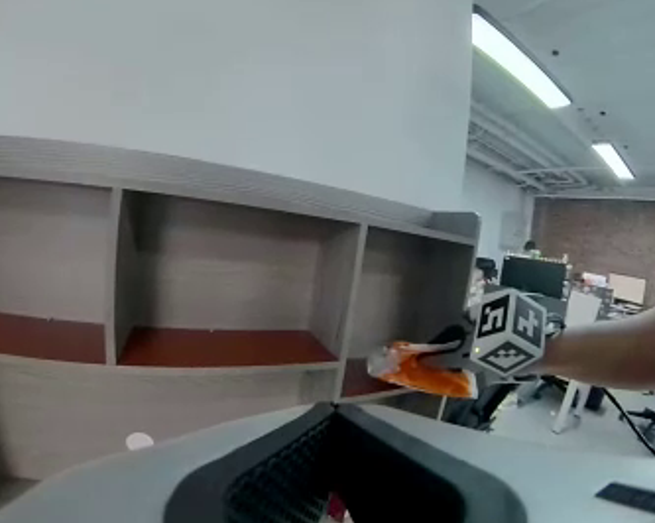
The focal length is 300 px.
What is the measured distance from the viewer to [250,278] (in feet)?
1.601

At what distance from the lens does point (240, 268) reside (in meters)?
0.479

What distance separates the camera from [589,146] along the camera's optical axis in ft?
9.125

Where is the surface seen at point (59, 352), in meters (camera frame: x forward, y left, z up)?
(0.283, 0.327, -0.113)

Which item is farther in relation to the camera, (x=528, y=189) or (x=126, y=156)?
(x=528, y=189)

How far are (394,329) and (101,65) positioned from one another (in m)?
0.723

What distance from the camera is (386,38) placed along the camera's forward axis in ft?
1.696

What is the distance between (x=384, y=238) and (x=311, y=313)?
208 mm

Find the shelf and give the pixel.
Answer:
(193,183)

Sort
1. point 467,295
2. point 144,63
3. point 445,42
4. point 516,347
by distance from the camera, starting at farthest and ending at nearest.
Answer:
1. point 445,42
2. point 467,295
3. point 144,63
4. point 516,347

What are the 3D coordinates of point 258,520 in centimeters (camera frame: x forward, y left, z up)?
(6.5, 1.9, -7.1)

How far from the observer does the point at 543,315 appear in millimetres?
322

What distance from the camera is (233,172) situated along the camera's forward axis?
0.437 m

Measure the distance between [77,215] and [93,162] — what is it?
8.1cm

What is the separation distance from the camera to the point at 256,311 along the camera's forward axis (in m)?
0.501

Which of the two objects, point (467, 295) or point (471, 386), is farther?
point (467, 295)

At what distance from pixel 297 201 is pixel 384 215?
179 mm

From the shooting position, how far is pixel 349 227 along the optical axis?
436mm
